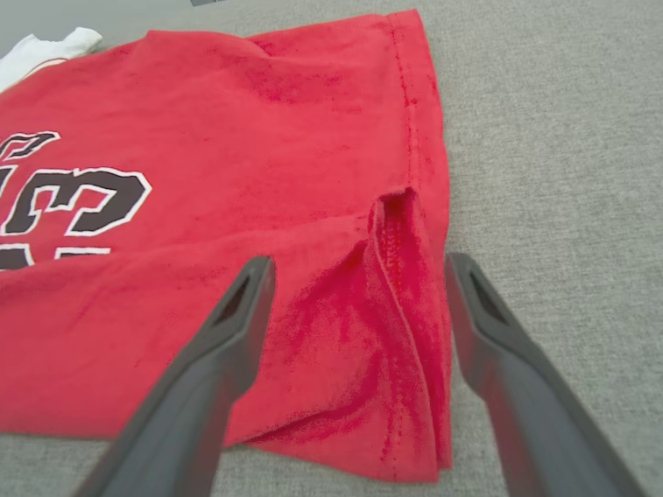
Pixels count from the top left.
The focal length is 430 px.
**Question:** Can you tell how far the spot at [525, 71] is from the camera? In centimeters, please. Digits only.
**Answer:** 22

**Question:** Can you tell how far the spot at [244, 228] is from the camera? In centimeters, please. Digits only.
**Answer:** 18

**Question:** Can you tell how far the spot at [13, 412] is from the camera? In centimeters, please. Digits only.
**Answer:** 16

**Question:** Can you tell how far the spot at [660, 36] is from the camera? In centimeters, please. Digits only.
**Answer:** 21

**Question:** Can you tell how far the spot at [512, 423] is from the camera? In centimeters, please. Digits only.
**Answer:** 7

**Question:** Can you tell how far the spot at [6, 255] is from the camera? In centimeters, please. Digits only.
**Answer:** 20

